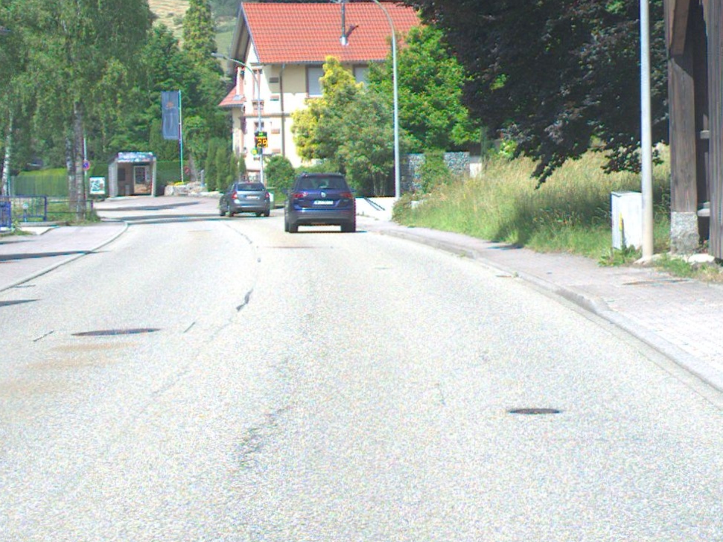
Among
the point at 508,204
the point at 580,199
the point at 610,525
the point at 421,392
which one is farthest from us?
the point at 508,204

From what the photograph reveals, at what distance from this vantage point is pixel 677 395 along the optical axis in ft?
55.0

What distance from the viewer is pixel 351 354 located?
20161 mm

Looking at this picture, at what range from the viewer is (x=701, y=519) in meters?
11.0

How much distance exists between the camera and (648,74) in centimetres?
4110

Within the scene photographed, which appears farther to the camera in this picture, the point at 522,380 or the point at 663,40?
the point at 663,40

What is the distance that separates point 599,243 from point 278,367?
2189 centimetres

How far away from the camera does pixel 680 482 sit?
12.2 metres

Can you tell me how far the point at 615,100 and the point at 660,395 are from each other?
23.7 metres

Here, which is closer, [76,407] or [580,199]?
[76,407]

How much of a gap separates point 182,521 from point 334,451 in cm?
281

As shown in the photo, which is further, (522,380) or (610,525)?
(522,380)

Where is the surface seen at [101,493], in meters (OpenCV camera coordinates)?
(-1.18, 1.01, 11.71)

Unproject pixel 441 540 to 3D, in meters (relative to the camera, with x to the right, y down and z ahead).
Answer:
(0.32, 1.08, 10.29)

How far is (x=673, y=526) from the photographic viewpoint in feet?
35.4

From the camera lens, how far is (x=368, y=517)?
10985mm

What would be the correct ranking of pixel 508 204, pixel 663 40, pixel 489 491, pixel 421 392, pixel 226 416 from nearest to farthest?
pixel 489 491 → pixel 226 416 → pixel 421 392 → pixel 663 40 → pixel 508 204

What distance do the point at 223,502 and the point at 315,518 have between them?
0.64 meters

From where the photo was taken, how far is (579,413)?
616 inches

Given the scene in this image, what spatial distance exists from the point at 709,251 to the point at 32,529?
24.6 meters

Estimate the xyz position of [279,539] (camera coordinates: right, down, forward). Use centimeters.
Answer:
(-33, 107, 1029)

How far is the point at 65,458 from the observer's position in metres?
13.3

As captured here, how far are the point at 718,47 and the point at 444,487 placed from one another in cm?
2345
